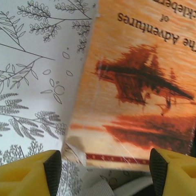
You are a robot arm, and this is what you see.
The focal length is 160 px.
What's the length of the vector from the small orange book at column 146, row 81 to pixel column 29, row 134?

About 102 mm.

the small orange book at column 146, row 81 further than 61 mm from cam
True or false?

True.

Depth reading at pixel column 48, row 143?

About 133 mm.

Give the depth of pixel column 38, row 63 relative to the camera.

About 130 mm.

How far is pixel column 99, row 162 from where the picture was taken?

About 111 mm.

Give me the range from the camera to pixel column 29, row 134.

About 131 mm.

